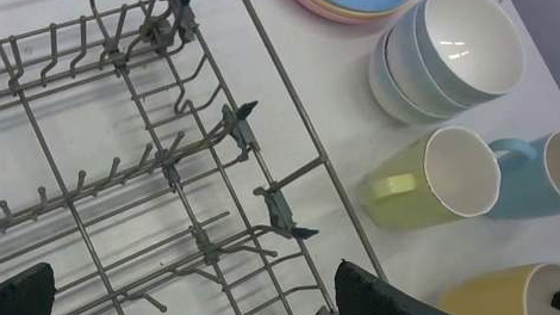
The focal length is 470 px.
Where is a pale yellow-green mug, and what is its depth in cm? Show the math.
Position in the image: (443, 179)
Endpoints: (377, 222), (492, 151)
Size in the image = sqrt((492 - 377)^2 + (222 - 151)^2) = 135 px
Actual size ≈ 11.9 cm
Depth = focal length * actual size / size in the image = 470 * 11.9 / 135 = 41.4 cm
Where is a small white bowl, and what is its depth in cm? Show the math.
Position in the image: (389, 96)
Endpoints: (373, 51), (420, 124)
Size in the image = sqrt((420 - 373)^2 + (124 - 51)^2) = 87 px
Actual size ≈ 9.3 cm
Depth = focal length * actual size / size in the image = 470 * 9.3 / 87 = 50.2 cm
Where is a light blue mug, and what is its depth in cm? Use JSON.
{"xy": [545, 171], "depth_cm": 44.0}
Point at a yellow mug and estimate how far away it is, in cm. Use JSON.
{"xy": [508, 302], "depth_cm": 36.9}
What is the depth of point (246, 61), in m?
0.501
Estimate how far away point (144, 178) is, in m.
0.434
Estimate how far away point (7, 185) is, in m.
0.395
